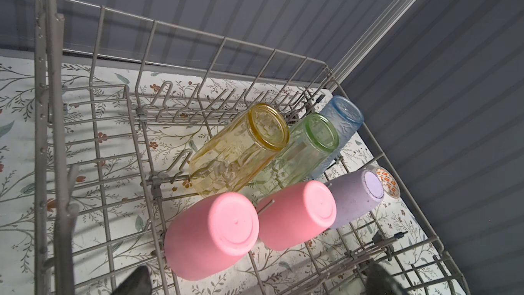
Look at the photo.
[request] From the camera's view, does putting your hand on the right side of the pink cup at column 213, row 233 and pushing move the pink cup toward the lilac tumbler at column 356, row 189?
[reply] no
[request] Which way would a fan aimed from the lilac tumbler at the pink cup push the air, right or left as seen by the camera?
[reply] left
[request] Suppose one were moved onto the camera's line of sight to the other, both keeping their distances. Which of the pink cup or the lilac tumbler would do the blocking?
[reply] the pink cup
